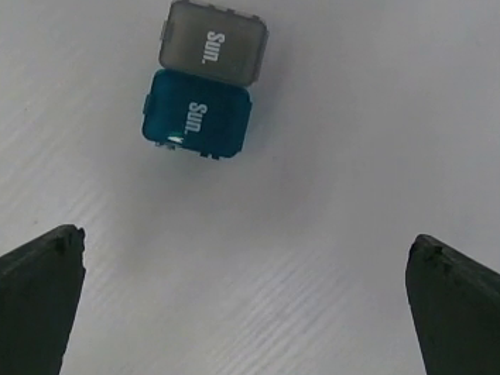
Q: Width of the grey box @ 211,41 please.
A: ~1.0 in.
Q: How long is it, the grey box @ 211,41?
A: ~1.6 in.
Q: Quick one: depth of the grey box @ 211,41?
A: ~8.3 in.
